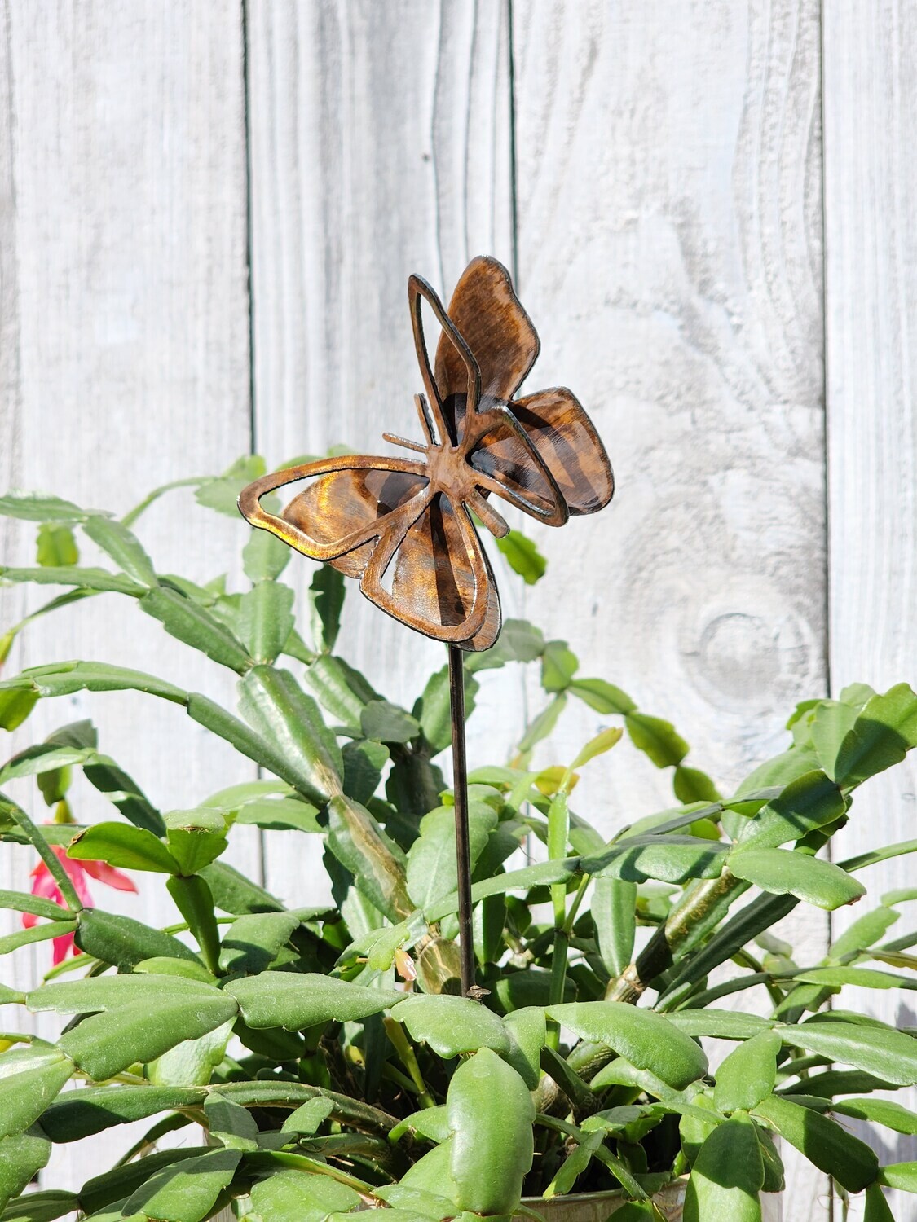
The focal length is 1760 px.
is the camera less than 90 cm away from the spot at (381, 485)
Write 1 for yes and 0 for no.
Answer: 1
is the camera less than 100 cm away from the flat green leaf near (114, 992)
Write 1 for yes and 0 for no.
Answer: 1
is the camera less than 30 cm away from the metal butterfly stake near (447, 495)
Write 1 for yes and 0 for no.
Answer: 0
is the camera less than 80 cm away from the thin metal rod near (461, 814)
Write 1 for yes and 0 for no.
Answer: 1
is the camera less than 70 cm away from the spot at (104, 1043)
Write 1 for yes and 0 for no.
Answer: 1
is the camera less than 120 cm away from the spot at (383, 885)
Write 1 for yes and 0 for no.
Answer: 1
